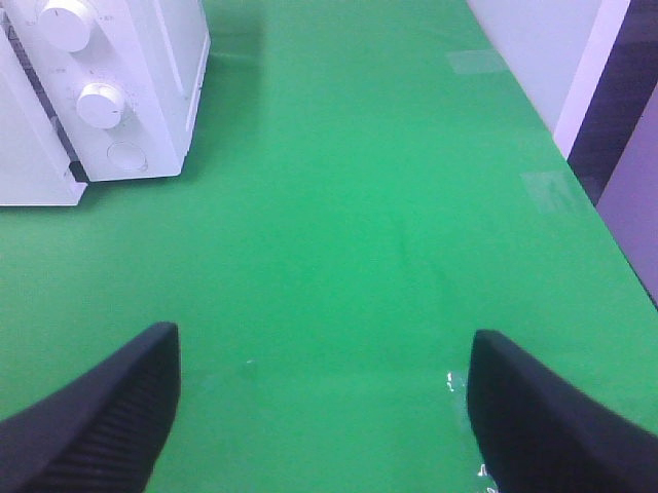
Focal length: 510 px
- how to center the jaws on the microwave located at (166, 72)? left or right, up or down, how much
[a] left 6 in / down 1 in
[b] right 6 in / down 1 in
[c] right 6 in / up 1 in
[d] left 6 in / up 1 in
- d
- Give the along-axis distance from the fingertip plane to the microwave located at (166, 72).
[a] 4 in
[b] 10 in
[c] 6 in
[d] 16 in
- d
